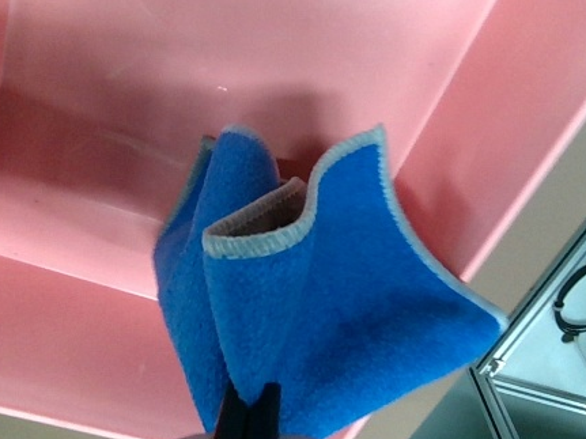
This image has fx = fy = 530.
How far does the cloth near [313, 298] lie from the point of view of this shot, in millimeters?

179 millimeters

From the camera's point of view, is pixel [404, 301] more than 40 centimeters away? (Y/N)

N

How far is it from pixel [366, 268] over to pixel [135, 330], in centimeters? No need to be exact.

18 centimeters

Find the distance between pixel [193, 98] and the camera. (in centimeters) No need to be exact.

28 centimeters

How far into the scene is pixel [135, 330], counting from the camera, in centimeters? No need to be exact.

32 centimeters

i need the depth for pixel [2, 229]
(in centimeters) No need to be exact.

31 centimeters

